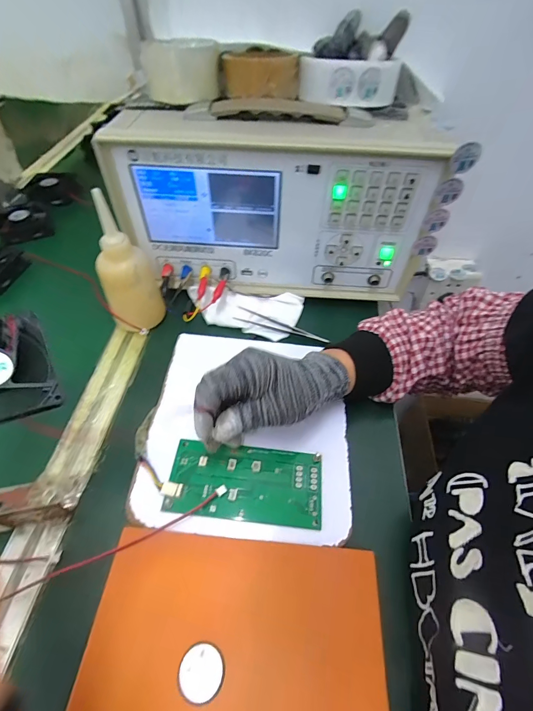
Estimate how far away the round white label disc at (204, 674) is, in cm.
22.4
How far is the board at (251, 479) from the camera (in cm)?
30.4
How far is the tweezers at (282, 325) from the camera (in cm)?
42.9
